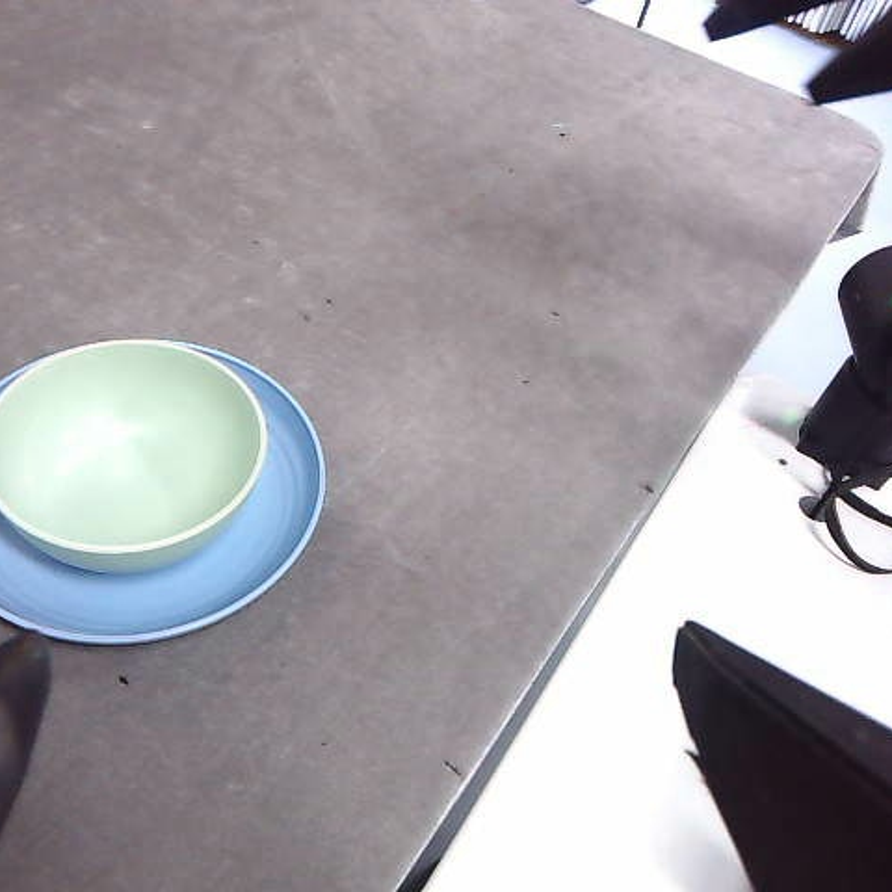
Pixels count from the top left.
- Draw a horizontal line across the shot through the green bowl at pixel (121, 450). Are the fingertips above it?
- no
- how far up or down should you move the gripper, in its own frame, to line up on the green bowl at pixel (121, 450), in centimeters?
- 10.1 cm down
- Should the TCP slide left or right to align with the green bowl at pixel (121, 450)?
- left
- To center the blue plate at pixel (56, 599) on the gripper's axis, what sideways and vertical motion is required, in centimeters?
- 15.3 cm to the left; 14.5 cm down
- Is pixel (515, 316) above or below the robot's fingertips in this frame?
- above
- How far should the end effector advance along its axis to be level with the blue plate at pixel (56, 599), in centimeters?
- 25.9 cm
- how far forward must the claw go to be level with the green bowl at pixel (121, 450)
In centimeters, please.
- 35.0 cm
